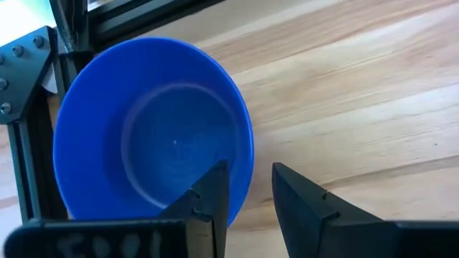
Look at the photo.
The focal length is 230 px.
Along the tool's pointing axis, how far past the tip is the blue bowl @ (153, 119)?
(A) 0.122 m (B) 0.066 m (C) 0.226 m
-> B
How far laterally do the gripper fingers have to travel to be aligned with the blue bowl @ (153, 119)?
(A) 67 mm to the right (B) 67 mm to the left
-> B
